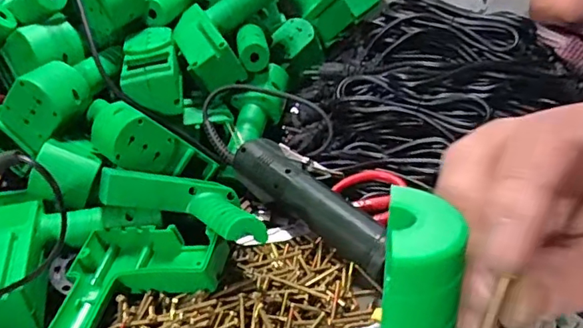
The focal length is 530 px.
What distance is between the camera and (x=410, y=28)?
2.077 ft

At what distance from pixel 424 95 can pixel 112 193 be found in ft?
1.063

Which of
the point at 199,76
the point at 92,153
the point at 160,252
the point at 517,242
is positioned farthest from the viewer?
the point at 199,76

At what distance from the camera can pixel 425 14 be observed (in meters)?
0.634

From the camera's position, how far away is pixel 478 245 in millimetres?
152

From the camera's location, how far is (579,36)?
1.241 meters

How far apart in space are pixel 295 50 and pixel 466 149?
20.23 inches

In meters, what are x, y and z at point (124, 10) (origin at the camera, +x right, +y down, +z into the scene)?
(-0.172, -0.156, 0.552)

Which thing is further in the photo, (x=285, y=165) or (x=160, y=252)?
(x=285, y=165)

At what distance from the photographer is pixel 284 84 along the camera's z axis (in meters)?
0.598

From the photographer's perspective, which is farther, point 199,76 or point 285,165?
point 199,76

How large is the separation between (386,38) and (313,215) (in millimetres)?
279

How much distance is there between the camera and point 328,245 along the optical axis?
1.522ft

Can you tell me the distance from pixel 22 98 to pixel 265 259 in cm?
25.8

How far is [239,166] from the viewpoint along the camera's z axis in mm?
506

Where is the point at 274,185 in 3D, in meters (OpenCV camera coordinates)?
(-0.016, 0.020, 0.477)

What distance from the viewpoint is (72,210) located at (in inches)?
17.79

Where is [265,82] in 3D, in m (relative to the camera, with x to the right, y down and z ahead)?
(-0.030, -0.089, 0.593)

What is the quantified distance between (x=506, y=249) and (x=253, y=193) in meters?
0.371

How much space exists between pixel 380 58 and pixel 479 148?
490 millimetres

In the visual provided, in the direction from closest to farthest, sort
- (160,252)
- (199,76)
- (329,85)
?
(160,252) → (199,76) → (329,85)

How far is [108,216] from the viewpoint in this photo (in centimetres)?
44.0

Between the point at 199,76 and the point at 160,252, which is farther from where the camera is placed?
the point at 199,76
